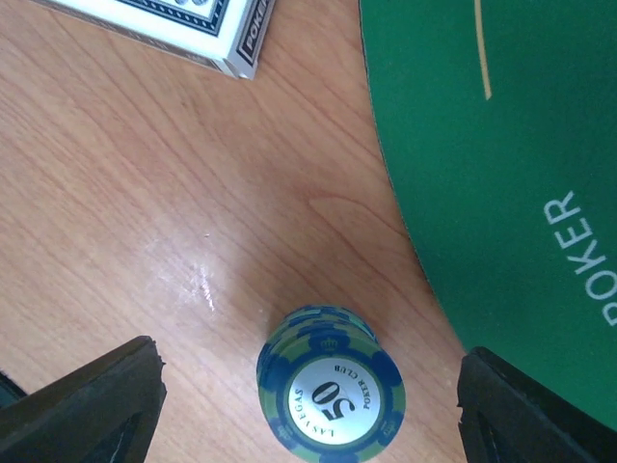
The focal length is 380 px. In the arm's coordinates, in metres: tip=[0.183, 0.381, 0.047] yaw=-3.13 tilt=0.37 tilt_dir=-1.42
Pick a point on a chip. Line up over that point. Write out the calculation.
Chip: pixel (331, 386)
Where the gripper would land: (314, 355)
Error right in the image ≈ 0.004 m
Error up in the image ≈ -0.009 m
Image right, in the arm's axes = (cos(yaw), sin(yaw)) = (cos(-3.13), sin(-3.13)) = (-1.000, -0.012)
Image up, in the arm's axes = (-sin(yaw), cos(yaw)) = (0.012, -1.000)
Move = error right × image right + error up × image up = 0.004 × (-1.000, -0.012) + (-0.009) × (0.012, -1.000) = (-0.004, 0.009) m
Target = tip + move = (0.183, 0.381) + (-0.004, 0.009) = (0.179, 0.390) m
Distance to move = √((-0.004)² + 0.009²) = 0.010 m
Already lined up (within 0.02 m)? 0.010 < 0.02, so yes
